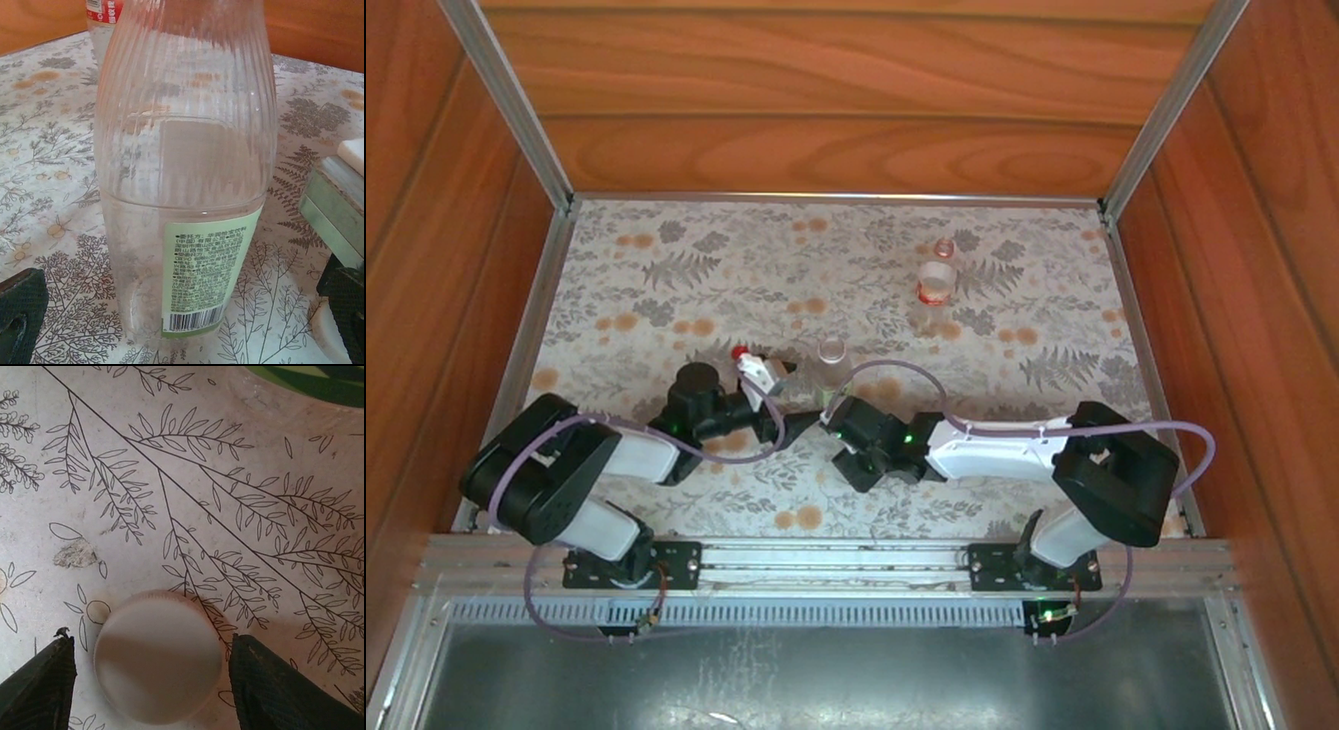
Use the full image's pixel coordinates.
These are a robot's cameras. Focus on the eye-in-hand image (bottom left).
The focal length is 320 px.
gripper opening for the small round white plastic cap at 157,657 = 0.038 m
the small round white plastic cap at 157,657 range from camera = 0.093 m
